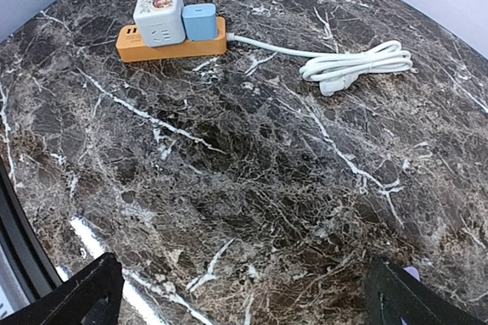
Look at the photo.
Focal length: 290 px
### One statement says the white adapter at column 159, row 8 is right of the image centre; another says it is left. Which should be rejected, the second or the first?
The first.

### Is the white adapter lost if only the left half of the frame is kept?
No.

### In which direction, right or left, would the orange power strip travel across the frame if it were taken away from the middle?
Left.

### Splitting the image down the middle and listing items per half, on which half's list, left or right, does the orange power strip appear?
Left.

